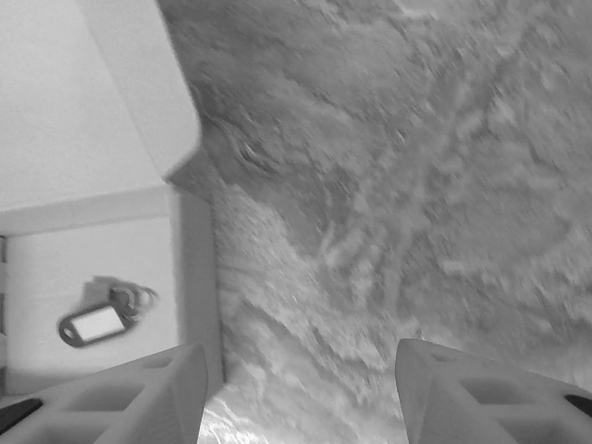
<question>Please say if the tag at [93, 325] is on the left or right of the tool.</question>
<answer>left</answer>
